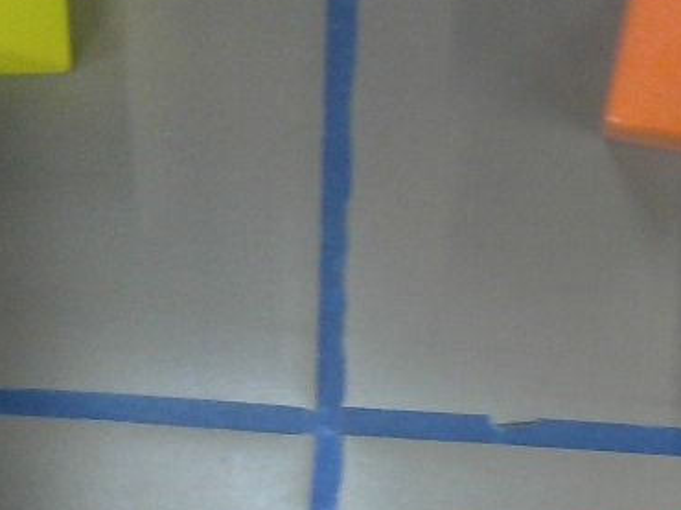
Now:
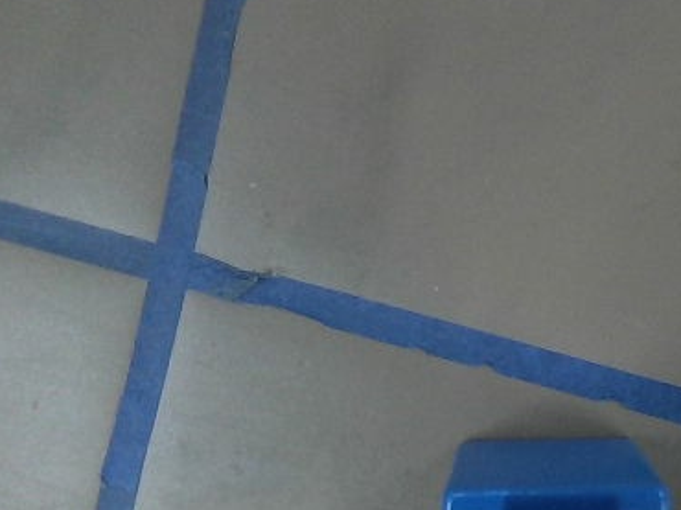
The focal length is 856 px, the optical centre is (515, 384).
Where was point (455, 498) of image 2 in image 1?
out of view
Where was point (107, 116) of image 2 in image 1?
out of view
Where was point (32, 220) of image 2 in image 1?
out of view
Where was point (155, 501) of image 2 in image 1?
out of view
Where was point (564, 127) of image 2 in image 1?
out of view
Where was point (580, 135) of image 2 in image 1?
out of view
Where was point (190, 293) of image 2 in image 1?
out of view
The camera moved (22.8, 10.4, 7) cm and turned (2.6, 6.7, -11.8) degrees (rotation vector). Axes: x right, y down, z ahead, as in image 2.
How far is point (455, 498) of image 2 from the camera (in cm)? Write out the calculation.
Match in image 1: out of view, so can't triangulate
Estimated depth ≈ 18.6 cm
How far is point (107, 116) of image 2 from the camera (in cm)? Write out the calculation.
Match in image 1: out of view, so can't triangulate
Estimated depth ≈ 21.8 cm
